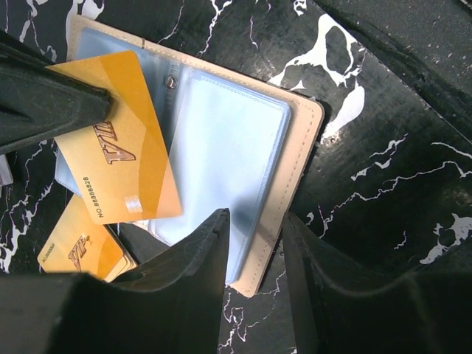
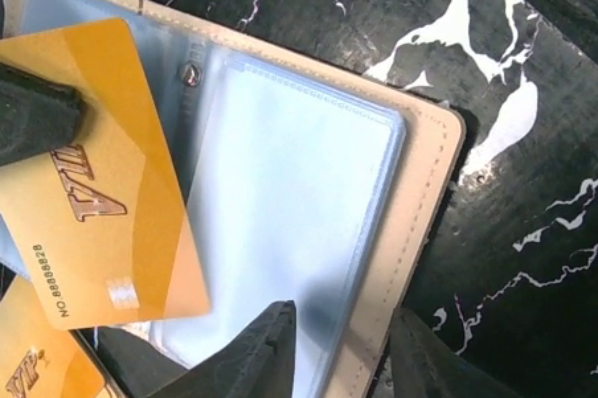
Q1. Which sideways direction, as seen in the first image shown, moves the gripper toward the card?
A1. left

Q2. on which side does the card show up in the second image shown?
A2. left

